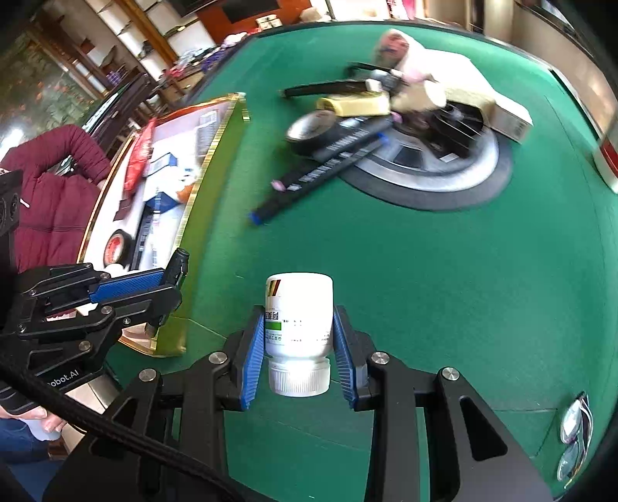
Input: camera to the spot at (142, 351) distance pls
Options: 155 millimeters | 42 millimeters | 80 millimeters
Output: 155 millimeters
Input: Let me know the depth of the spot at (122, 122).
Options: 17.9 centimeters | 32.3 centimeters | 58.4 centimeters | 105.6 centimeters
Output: 105.6 centimeters
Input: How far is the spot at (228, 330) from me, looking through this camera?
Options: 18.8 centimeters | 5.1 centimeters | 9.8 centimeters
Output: 18.8 centimeters
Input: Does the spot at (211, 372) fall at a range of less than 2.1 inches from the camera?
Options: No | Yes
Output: No
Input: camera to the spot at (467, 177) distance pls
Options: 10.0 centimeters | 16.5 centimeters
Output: 16.5 centimeters
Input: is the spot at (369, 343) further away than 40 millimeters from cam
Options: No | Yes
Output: Yes
